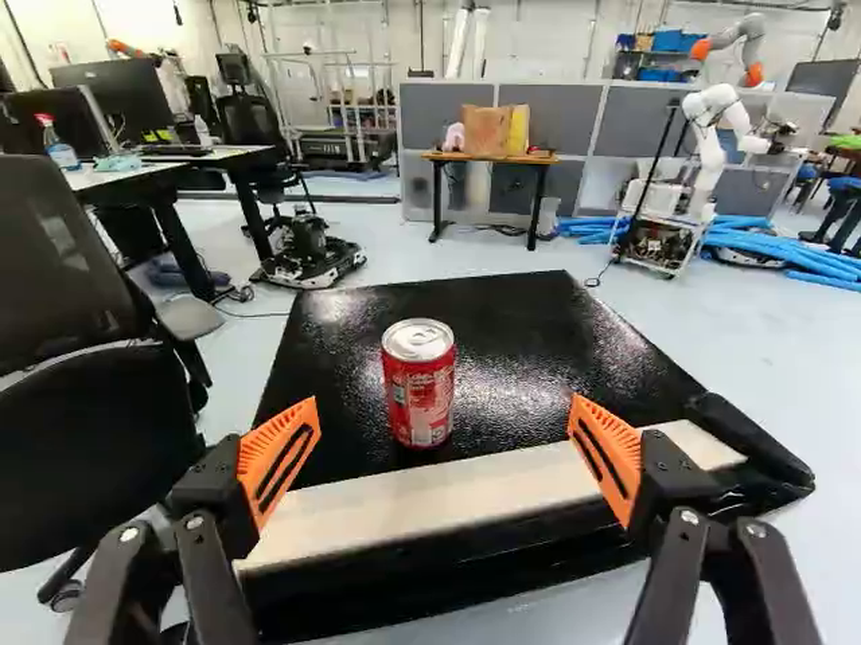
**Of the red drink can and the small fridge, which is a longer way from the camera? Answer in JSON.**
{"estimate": "small fridge"}

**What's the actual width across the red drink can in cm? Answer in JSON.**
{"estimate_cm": 5.4}

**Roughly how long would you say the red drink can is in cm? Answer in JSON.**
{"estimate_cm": 11.2}

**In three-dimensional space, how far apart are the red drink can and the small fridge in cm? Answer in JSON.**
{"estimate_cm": 27.9}

